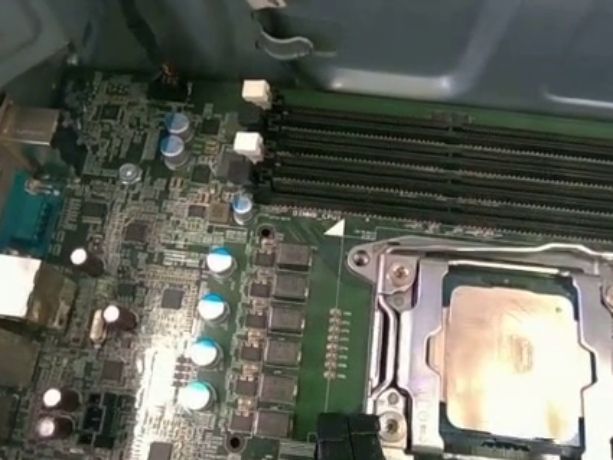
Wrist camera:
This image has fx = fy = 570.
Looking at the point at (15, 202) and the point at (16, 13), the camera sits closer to the point at (16, 13).
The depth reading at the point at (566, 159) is 0.199 metres.
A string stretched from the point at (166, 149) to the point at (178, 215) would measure 0.023 metres.
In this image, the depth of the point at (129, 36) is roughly 0.189 metres.
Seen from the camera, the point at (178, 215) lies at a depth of 0.193 metres.
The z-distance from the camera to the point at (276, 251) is 0.188 metres.
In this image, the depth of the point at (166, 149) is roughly 0.192 metres.
